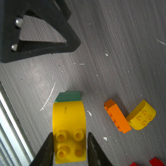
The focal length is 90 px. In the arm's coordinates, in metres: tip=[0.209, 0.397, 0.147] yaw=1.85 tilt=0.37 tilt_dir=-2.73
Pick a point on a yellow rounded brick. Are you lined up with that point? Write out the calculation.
Yellow rounded brick: at (68, 117)
Going straight down, the gripper lands at: (73, 136)
Offset right in the image ≈ -0.004 m
Offset up in the image ≈ 0.021 m
Image right, in the arm's axes = (cos(yaw), sin(yaw)) = (cos(1.85), sin(1.85)) = (-0.276, 0.961)
Image up, in the arm's axes = (-sin(yaw), cos(yaw)) = (-0.961, -0.276)
Move = offset right · image right + offset up · image up = -0.004 · (-0.276, 0.961) + 0.021 · (-0.961, -0.276) = (-0.019, -0.010) m
Target = tip + move = (0.209, 0.397) + (-0.019, -0.010) = (0.190, 0.387) m
Length of the move = √((-0.019)² + (-0.010)²) = 0.021 m
Lined up (within 0.02 m)? 0.021 ≥ 0.02, so no
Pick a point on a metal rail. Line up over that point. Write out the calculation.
Metal rail: at (6, 108)
Going straight down, the gripper lands at: (73, 136)
Offset right in the image ≈ -0.177 m
Offset up in the image ≈ -0.023 m (measured parallel to the ground, though from here the point appears above the landing spot)
Image right, in the arm's axes = (cos(yaw), sin(yaw)) = (cos(1.85), sin(1.85)) = (-0.276, 0.961)
Image up, in the arm's axes = (-sin(yaw), cos(yaw)) = (-0.961, -0.276)
Move = offset right · image right + offset up · image up = -0.177 · (-0.276, 0.961) + (-0.023) · (-0.961, -0.276) = (0.071, -0.164) m
Target = tip + move = (0.209, 0.397) + (0.071, -0.164) = (0.280, 0.233) m
Length of the move = √(0.071² + (-0.164)²) = 0.179 m
Lined up before moving (within 0.02 m)? 0.179 ≥ 0.02, so no
